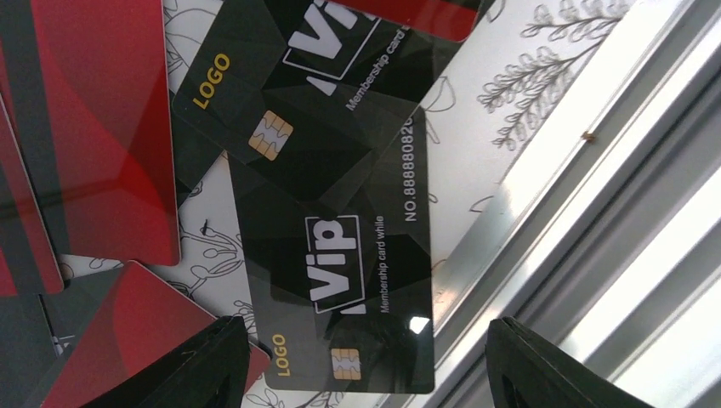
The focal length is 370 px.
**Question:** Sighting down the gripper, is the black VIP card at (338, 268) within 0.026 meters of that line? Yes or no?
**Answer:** Yes

